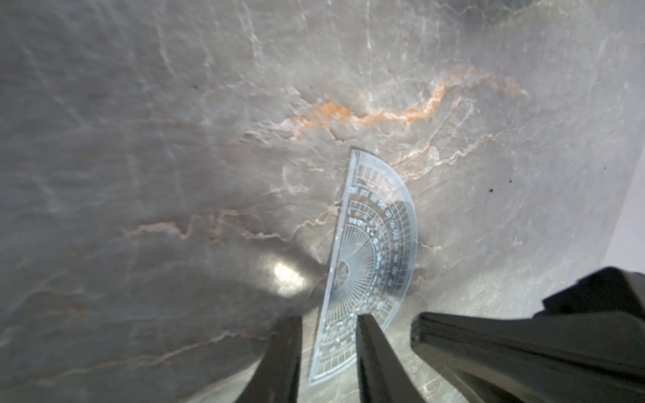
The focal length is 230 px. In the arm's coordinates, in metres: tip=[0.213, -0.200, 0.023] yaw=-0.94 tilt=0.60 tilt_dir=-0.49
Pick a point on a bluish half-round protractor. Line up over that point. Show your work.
Bluish half-round protractor: pixel (377, 237)
Spot straight below the gripper: (315, 315)
Offset right in the image ≈ 0.034 m
Offset up in the image ≈ 0.028 m
Image right, in the arm's axes = (cos(yaw), sin(yaw)) = (cos(-0.94), sin(-0.94)) = (0.590, -0.808)
Image up, in the arm's axes = (-sin(yaw), cos(yaw)) = (0.808, 0.590)
Move = offset right × image right + offset up × image up = 0.034 × (0.590, -0.808) + 0.028 × (0.808, 0.590) = (0.043, -0.011) m
Target = tip + move = (0.213, -0.200) + (0.043, -0.011) = (0.256, -0.211) m
Distance to move = √(0.043² + (-0.011)²) = 0.044 m
Lined up before moving (within 0.02 m)? 0.044 ≥ 0.02, so no
